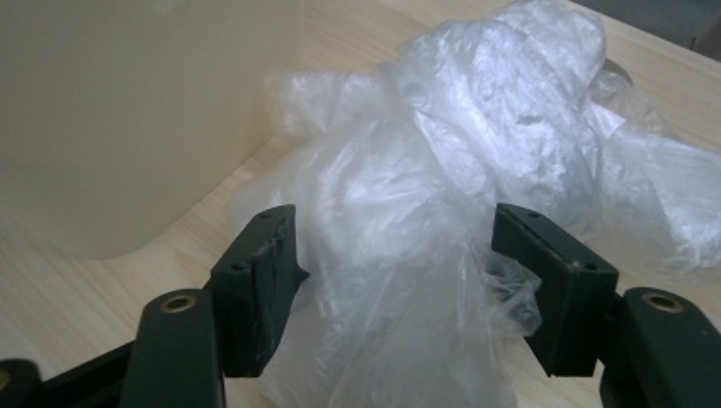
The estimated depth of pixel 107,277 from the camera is 14.5 cm.
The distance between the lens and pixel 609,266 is 6.8 cm.
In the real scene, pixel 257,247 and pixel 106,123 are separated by 6.9 cm, point to point.
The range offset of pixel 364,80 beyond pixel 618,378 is 7.0 cm.
